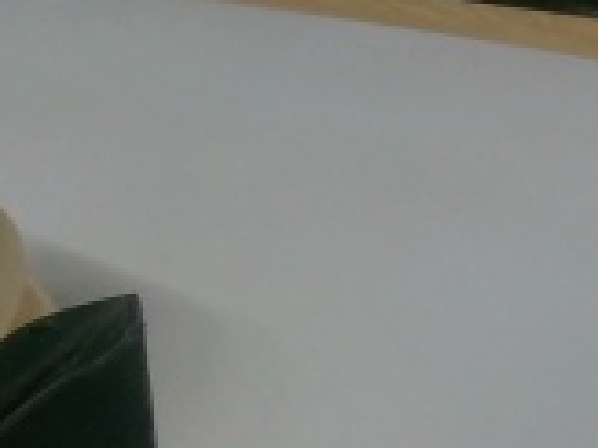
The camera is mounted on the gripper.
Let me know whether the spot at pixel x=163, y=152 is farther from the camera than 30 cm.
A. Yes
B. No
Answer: A.
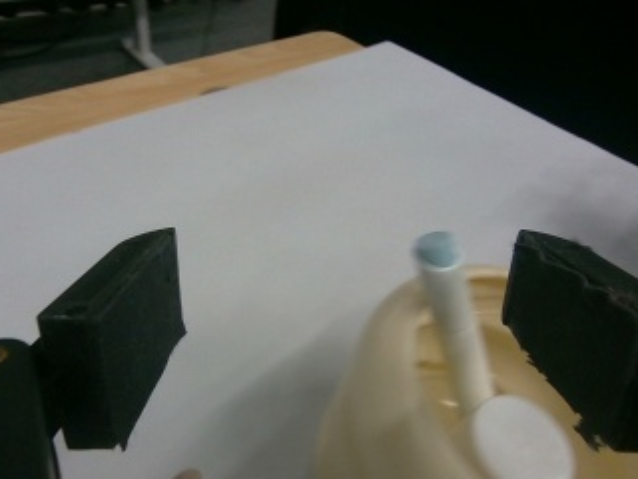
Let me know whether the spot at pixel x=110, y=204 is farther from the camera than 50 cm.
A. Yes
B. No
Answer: B.
